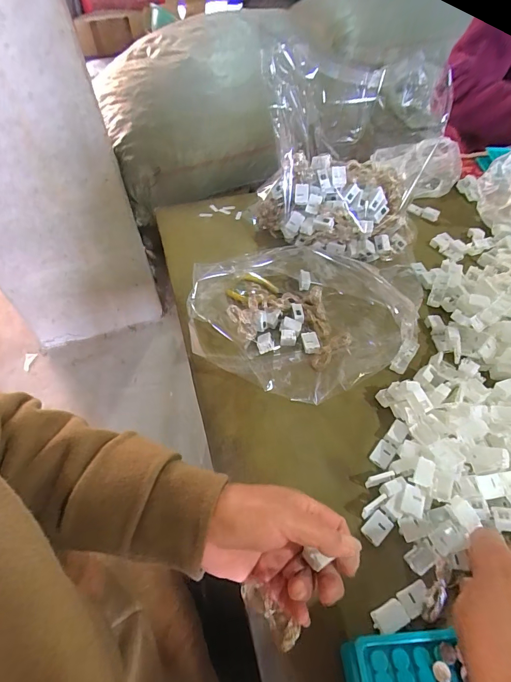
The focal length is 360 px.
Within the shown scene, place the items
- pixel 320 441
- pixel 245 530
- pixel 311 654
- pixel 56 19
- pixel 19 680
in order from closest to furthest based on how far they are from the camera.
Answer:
pixel 19 680 < pixel 245 530 < pixel 311 654 < pixel 320 441 < pixel 56 19

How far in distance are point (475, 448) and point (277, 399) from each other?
0.656ft

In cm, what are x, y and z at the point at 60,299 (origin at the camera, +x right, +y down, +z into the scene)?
(-64.5, -13.6, 117.7)

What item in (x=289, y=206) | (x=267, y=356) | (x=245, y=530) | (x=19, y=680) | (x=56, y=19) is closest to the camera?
(x=19, y=680)

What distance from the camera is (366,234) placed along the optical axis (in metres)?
0.490

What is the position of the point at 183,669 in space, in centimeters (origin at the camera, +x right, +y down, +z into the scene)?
(-7.0, 32.1, 34.8)

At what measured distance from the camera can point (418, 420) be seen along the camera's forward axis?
14.61 inches

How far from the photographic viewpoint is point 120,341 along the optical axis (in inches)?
51.64

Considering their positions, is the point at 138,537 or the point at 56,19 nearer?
the point at 138,537

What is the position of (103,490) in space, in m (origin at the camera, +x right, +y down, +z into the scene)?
(-0.109, 0.107, 0.255)

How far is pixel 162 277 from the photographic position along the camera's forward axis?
5.421 feet

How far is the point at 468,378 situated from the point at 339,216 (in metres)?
0.269

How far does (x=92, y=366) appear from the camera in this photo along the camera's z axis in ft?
4.279

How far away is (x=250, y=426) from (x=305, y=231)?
29.4 centimetres

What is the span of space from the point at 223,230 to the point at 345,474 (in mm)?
439

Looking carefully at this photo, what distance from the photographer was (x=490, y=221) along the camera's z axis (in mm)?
587

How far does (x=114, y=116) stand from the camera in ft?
3.973

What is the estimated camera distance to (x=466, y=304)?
0.453 meters

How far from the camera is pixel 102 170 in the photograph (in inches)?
35.44

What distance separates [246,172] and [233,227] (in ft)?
2.668

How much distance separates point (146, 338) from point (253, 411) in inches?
39.90

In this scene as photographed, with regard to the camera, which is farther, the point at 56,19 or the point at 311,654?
the point at 56,19

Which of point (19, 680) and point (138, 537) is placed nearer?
point (19, 680)
